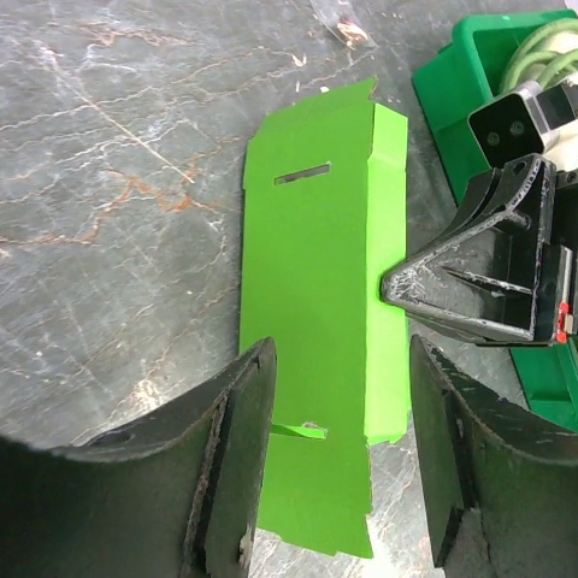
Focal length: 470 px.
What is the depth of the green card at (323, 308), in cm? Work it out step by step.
Actual size ≈ 21.5 cm
Edges: (322, 94), (326, 552)
Size in pixels = √((326 - 322)² + (552 - 94)²) = 458 px
Distance = focal length · actual size / size in pixels = 470 · 21.5 / 458 = 22.1 cm
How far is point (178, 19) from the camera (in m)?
0.247
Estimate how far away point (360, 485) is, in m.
0.192
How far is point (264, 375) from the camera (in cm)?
13.4
